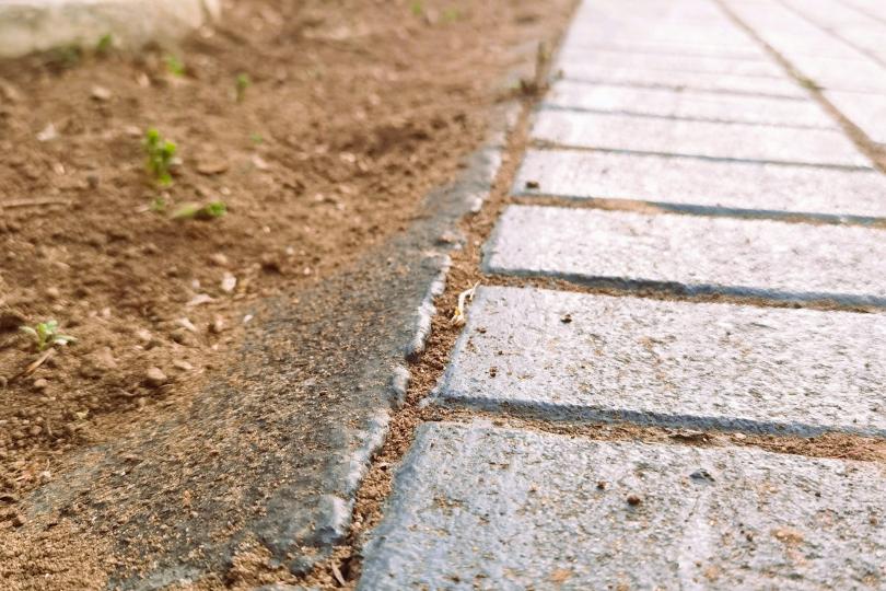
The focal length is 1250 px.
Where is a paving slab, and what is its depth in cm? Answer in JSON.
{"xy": [695, 139], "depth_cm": 77.8}
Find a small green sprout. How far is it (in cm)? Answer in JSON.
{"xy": [47, 335], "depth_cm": 57.2}
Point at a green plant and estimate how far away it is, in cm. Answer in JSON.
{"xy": [159, 157], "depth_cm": 70.0}
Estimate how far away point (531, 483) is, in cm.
48.2
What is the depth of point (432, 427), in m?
0.508
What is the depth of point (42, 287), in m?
0.605
